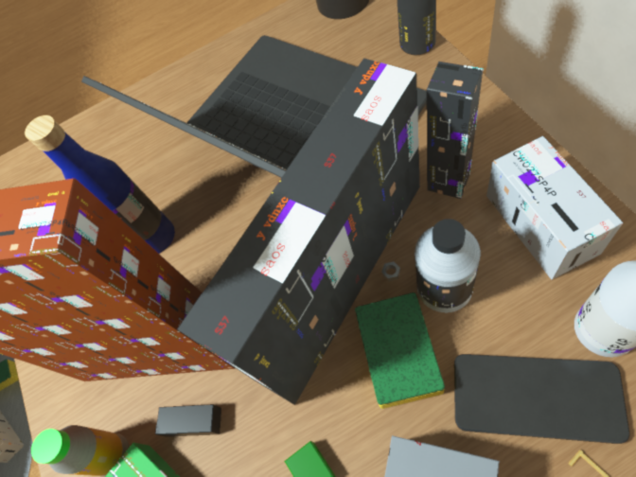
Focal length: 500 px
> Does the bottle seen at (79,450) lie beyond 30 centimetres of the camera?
yep
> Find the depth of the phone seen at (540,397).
50.0 centimetres
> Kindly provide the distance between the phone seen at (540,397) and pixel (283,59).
58.6 centimetres
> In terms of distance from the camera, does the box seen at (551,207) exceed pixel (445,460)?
yep
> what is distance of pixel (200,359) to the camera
53.9 centimetres
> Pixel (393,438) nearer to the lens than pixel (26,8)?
yep
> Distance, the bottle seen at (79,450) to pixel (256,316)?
25.2 centimetres
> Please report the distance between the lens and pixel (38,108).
204.1 centimetres
